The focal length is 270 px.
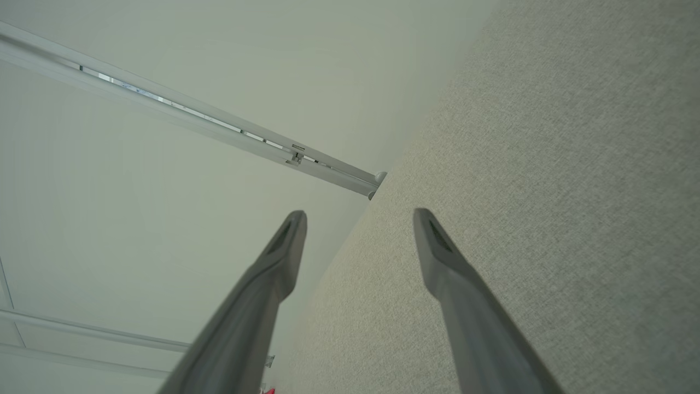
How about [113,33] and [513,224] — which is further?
[113,33]

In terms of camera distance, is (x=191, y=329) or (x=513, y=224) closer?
(x=513, y=224)

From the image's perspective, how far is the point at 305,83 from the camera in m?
0.652

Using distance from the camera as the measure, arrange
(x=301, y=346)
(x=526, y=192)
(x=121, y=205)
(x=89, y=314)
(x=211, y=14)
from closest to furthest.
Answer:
(x=526, y=192) → (x=301, y=346) → (x=211, y=14) → (x=121, y=205) → (x=89, y=314)

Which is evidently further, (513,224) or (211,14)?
(211,14)

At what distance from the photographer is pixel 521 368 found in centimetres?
5.5

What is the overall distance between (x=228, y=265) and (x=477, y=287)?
0.980m

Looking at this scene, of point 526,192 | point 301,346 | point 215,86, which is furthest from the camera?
point 215,86

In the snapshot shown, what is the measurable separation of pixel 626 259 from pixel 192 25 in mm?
767

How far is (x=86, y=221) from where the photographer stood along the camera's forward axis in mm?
780

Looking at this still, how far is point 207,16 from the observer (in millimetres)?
563

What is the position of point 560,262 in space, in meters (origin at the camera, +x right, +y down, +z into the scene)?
(0.132, 0.041, 0.165)

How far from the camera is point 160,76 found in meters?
0.617

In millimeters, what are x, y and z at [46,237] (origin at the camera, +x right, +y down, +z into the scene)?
(-947, 127, 796)

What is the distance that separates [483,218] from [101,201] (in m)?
0.978

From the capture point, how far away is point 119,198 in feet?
2.467

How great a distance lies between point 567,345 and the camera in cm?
14.8

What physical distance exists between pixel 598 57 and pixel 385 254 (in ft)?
0.895

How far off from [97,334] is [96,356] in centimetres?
8.7

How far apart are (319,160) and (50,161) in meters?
0.718

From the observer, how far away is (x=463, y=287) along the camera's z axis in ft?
0.246

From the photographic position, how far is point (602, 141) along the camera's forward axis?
0.544 feet

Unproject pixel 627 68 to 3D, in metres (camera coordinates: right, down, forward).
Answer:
(0.182, -0.084, 0.166)
